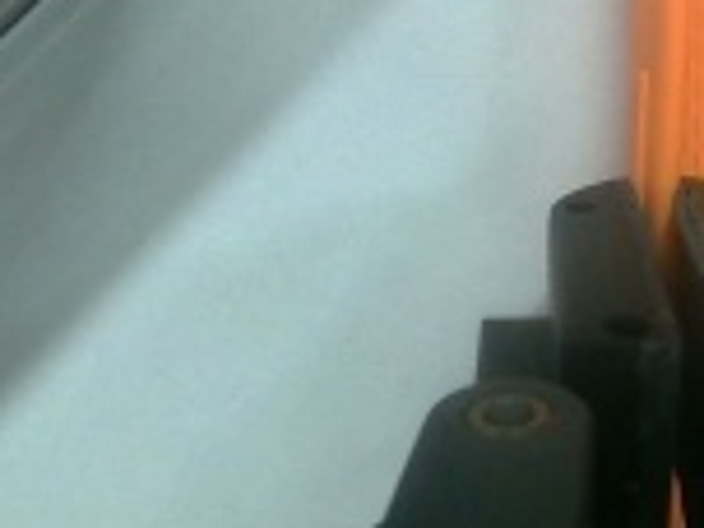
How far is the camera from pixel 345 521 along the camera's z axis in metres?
0.118

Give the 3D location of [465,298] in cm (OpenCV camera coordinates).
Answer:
(1.4, 0.4, 11.9)

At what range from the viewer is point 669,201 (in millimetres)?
102

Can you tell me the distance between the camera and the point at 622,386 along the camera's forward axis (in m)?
0.078

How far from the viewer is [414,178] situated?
0.120 metres

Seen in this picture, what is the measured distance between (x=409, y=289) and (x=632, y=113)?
3.3 centimetres

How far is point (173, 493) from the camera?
11.9 cm

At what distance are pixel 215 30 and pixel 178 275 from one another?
0.028m

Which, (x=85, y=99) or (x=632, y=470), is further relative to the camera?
(x=85, y=99)

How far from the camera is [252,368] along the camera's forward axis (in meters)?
0.119

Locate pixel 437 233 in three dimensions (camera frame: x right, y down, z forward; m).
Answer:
(0.010, -0.003, 0.120)

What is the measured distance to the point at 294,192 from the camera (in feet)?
0.396

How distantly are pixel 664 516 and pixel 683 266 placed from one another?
25mm

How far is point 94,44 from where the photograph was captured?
0.404ft

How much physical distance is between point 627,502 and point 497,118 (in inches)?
2.16

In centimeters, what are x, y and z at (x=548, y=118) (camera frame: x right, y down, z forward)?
(2.4, -1.7, 12.0)

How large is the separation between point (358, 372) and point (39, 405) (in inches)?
1.37

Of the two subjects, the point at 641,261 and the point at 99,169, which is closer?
the point at 641,261

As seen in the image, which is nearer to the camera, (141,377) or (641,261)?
(641,261)

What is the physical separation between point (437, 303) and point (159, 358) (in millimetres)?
32

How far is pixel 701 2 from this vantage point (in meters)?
0.107
